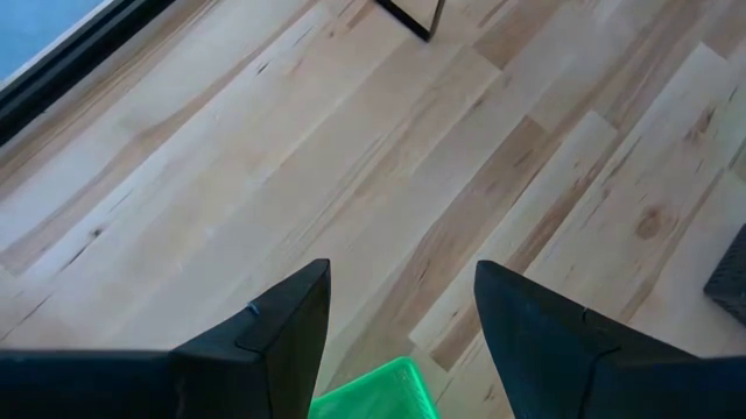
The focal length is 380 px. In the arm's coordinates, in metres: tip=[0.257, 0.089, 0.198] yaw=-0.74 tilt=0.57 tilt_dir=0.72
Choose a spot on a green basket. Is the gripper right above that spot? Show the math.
Green basket: at (387, 395)
Spot straight below the gripper: (370, 289)
Gap right in the image ~ 0.015 m
Gap up in the image ~ -0.085 m
Image right, in the arm's axes = (cos(yaw), sin(yaw)) = (cos(-0.74), sin(-0.74)) = (0.738, -0.674)
Image up, in the arm's axes = (-sin(yaw), cos(yaw)) = (0.674, 0.738)
Move = gap right * image right + gap up * image up = 0.015 * (0.738, -0.674) + (-0.085) * (0.674, 0.738) = (-0.046, -0.073) m
Target = tip + move = (0.257, 0.089) + (-0.046, -0.073) = (0.211, 0.016) m
Length of the move = sqrt((-0.046)**2 + (-0.073)**2) = 0.086 m
Lined up (within 0.02 m)? 0.086 >= 0.02, so no
